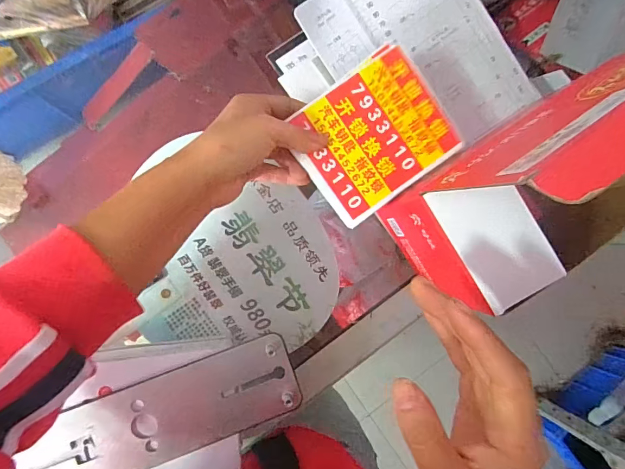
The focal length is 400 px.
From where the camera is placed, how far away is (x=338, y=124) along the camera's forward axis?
12.58 inches

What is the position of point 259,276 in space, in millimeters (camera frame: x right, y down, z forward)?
(-49, 39, 366)

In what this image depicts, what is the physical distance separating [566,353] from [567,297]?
7.24 inches

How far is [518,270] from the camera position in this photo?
26.3cm

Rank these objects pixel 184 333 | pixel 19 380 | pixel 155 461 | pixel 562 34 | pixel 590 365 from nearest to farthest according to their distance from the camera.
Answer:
pixel 19 380 < pixel 155 461 < pixel 184 333 < pixel 562 34 < pixel 590 365

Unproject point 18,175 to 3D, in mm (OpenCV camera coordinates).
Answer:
(-251, -51, 340)

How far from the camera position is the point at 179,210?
25.6cm

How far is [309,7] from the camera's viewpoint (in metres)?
0.357

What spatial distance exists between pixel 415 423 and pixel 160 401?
0.201m

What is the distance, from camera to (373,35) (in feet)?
1.225

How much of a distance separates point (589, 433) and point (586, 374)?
27.8 centimetres

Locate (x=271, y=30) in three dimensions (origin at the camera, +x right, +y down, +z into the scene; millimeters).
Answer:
(-47, -233, 456)

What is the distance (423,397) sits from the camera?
0.651ft

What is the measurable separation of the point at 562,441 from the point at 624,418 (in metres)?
0.189

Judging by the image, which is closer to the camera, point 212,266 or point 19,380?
point 19,380

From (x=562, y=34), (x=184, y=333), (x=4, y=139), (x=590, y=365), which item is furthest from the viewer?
(x=590, y=365)

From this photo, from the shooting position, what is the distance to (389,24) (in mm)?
374

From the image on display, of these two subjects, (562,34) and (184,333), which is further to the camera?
(562,34)

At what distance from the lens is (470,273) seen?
27.5 cm

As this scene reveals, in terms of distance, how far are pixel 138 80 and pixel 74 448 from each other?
1.300 ft

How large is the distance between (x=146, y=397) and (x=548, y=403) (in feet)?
4.395

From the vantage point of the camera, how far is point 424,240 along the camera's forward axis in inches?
12.04

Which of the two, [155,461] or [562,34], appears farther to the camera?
[562,34]
